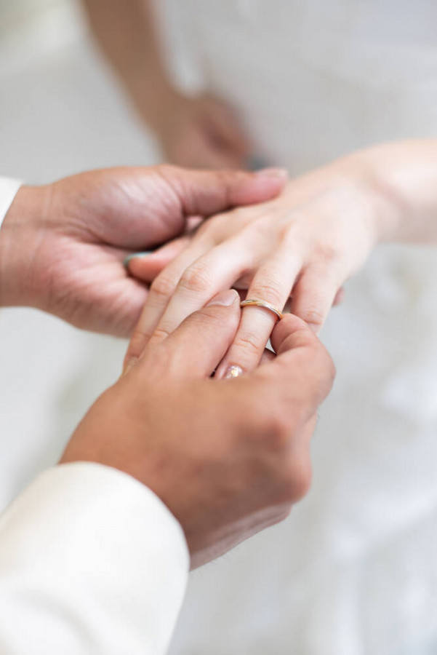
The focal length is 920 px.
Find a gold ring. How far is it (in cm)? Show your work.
Position in the image: (262, 305)
Edges: (243, 300), (281, 313)
Apparent span = sqrt((281 - 243)^2 + (313 - 300)^2) = 40 px
Real span ≈ 1.9 cm
Depth = focal length * real span / apparent span = 920 * 1.9 / 40 = 43.7 cm
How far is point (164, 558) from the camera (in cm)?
36.0
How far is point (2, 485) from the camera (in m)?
0.611
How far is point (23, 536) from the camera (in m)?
0.354
